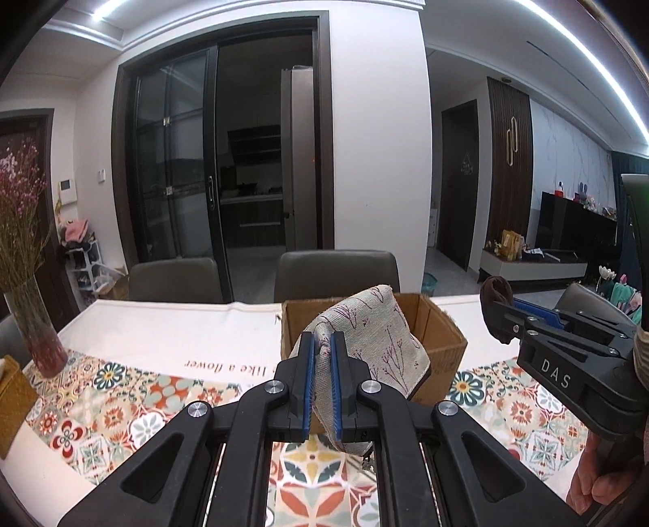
Q1. What depth would a depth sensor at the camera report for the spot at (390, 69)? Tell me briefly.
A1. I'd estimate 104 centimeters.

Q2. If I'm looking through this camera, how far away is the beige fabric pouch at (365, 340)? Tell me briefly.
A2. I'd estimate 14 centimeters.

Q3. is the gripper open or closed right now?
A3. mostly closed, gripping fabric

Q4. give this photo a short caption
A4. a gripper holds a beige patterned cloth pouch at a cardboard box on a dining table.

Q5. What depth would a depth sensor at the camera report for the spot at (289, 110)? Tell me briefly.
A5. About 137 centimeters from the camera.

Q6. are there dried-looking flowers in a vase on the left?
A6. yes, there are

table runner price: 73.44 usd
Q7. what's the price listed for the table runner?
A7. the table runner is listed at 73.44 usd.

